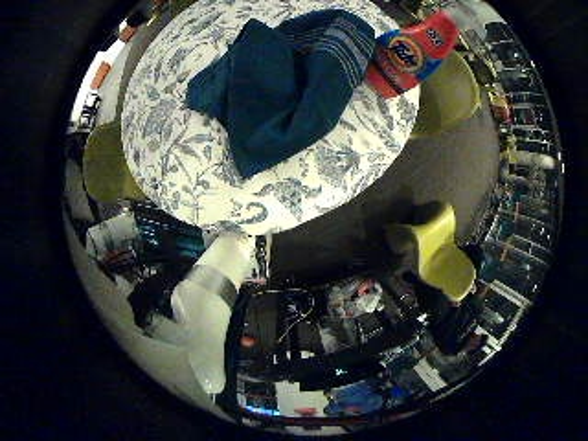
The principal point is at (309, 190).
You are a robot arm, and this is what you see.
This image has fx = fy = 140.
Give an estimate of the distance between the dark teal cloth located at 280,83 and the surface at 401,234. (in centimeters) Reply in plain English.
Answer: Going straight from the dark teal cloth located at 280,83 to the surface at 401,234 covers 131.5 cm.
Tell me the distance from the camera to the surface at 329,140. (in centimeters) Reply in plain English.
Answer: The distance between the lens and the surface at 329,140 is 24.7 cm.
what's the gap in depth from the surface at 204,89 to the surface at 423,105
(in centimeters) Reply in plain English.
Answer: The depth offset of the surface at 423,105 relative to the surface at 204,89 is 33.8 cm.
Tell me the distance from the camera to the dark teal cloth located at 280,83. (in centimeters) Reply in plain English.
Answer: Measured from the camera, the dark teal cloth located at 280,83 is 14.3 cm away.
I'm wondering how far the surface at 204,89 is from the surface at 348,245. (in centimeters) Reply in plain English.
Answer: The distance separating the surface at 348,245 and the surface at 204,89 is roughly 135.2 cm.
